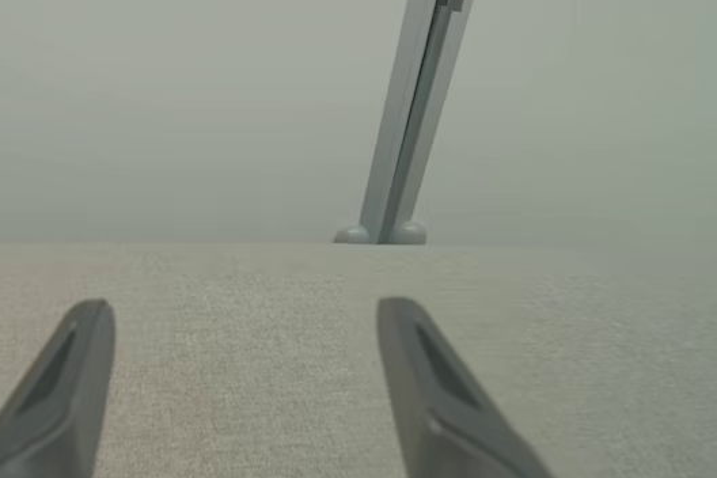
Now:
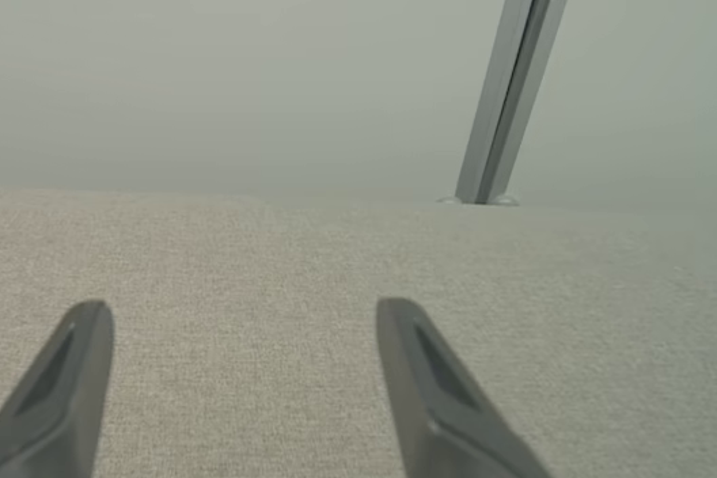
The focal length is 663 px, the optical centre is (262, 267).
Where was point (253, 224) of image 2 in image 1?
[108, 293]
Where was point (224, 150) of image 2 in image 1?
[98, 182]
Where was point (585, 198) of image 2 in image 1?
[494, 226]
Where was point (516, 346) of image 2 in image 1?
hidden
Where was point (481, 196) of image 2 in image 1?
[386, 226]
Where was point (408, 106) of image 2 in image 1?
[303, 131]
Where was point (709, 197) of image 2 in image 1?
[616, 221]
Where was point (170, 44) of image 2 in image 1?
[25, 61]
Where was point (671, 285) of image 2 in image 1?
[615, 353]
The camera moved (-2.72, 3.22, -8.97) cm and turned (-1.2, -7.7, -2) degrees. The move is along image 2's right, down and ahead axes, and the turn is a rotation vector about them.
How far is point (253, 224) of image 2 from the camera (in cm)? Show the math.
Same point in image 1: (108, 293)
Lens distortion: small
With the camera's turn undone = (108, 293) rotated by (1.2, 7.7, 2) degrees = (199, 275)
Parallax in x = 199 − 253 = -54 px
Pixels from centre = 199 − 262 = -63 px
Depth = (focal length × move right − pixels from centre × move ahead) / parallax = (663 × (-2.72) − (-63) × (-8.97)) / (-54) = (-1803.36 − 565.11) / (-54) = -2368.47 / (-54) = 43.9 cm
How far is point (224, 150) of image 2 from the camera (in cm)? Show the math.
Same point in image 1: (98, 182)
Lens distortion: small
With the camera's turn undone = (98, 182) rotated by (1.2, 7.7, 2) degrees = (193, 166)
Parallax in x = 193 − 224 = -31 px
Pixels from centre = 193 − 262 = -69 px
Depth = (focal length × move right − pixels from centre × move ahead) / parallax = (663 × (-2.72) − (-69) × (-8.97)) / (-31) = (-1803.36 − 618.93) / (-31) = -2422.29 / (-31) = 78.1 cm
